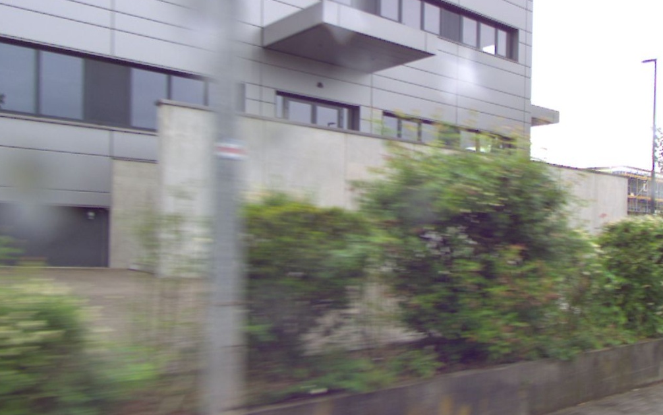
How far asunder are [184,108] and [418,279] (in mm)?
9547

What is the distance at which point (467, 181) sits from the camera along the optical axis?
4642mm

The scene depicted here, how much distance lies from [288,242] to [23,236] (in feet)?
4.50

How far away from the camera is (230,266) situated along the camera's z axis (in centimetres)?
377

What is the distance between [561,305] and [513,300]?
64 cm

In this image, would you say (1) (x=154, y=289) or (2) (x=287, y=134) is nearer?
(1) (x=154, y=289)

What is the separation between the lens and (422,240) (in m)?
4.75

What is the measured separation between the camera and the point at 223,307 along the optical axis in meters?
3.80

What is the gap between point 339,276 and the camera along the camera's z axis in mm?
3898

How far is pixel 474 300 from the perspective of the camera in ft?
14.5

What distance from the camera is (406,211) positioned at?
15.9ft

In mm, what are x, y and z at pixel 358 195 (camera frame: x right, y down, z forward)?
(198, -78, 4611)

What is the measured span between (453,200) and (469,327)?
0.88m

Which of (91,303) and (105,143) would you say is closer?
(91,303)

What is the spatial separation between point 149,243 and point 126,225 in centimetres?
16

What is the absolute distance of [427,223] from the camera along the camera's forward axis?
4.59m

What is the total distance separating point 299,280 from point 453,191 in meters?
1.38

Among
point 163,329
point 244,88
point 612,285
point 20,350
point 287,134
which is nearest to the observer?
point 244,88

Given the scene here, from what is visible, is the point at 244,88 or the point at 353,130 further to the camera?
the point at 353,130

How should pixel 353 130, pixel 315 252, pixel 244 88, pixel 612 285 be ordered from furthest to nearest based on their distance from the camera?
pixel 353 130 → pixel 612 285 → pixel 315 252 → pixel 244 88

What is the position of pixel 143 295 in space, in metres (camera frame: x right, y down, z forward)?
(-1.04, 0.47, 3.64)

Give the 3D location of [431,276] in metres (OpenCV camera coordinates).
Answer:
(0.72, 0.48, 4.66)

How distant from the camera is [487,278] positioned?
15.1ft
